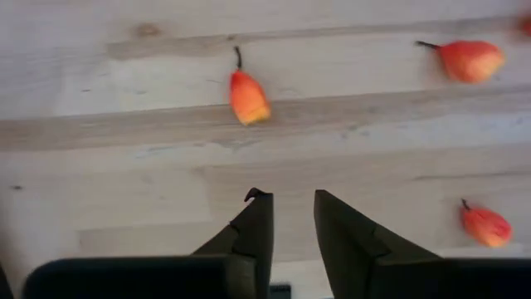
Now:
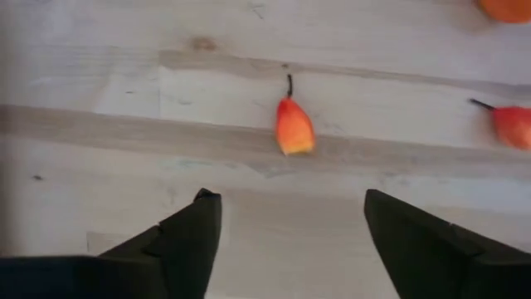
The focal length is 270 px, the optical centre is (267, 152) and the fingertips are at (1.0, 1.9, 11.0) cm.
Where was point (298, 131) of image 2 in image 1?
[252, 100]
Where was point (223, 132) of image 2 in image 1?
[183, 114]
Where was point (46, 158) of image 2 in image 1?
[21, 167]
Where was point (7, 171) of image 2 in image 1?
out of view
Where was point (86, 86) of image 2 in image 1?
[42, 91]
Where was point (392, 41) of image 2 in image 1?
out of view
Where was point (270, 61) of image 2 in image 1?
[215, 36]
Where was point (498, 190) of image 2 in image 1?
[456, 126]
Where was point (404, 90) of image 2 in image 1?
[350, 43]
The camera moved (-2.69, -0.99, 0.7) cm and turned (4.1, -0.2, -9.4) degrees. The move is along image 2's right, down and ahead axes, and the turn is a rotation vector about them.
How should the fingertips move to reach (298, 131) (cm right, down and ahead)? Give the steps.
In image 1: (252, 100)
Lens distortion: small
Without the rotation = (252, 100) rotated by (-4.1, 0.2, 9.4) degrees = (260, 118)
Parallax in x = 260 - 298 = -38 px
Pixels from centre = 260 - 267 = -7 px
Depth = (focal length * move right - pixels from centre * move ahead) / parallax = (270 * (-2.69) - (-7) * 0.7) / (-38) = (-726.3 - (-4.9)) / (-38) = -721.4 / (-38) = 19.0 cm
Right of the camera = (x - centre x) * depth / focal length = (298 - 267) * 19.0 / 270 = 2.2 cm
Down from the camera = (y - centre y) * depth / focal length = (131 - 152) * 19.0 / 270 = -1.5 cm
From the fingertips = (right, down, depth) - fingertips = (2.2, -1.5, 19.0) - (1.0, 1.9, 11.0) = (1.2, -3.4, 8.0) cm
Would the fingertips close on that exact spot? no
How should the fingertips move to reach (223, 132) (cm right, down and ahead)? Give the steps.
In image 1: (183, 114)
Lens distortion: small
Without the rotation = (183, 114) rotated by (-4.1, 0.2, 9.4) degrees = (190, 121)
Parallax in x = 190 - 223 = -33 px
Pixels from centre = 190 - 267 = -77 px
Depth = (focal length * move right - pixels from centre * move ahead) / parallax = (270 * (-2.69) - (-77) * 0.7) / (-33) = (-726.3 - (-53.9)) / (-33) = -672.4 / (-33) = 20.4 cm
Right of the camera = (x - centre x) * depth / focal length = (223 - 267) * 20.4 / 270 = -3.3 cm
Down from the camera = (y - centre y) * depth / focal length = (132 - 152) * 20.4 / 270 = -1.5 cm
From the fingertips = (right, down, depth) - fingertips = (-3.3, -1.5, 20.4) - (1.0, 1.9, 11.0) = (-4.3, -3.4, 9.4) cm
Would the fingertips close on that exact spot? no
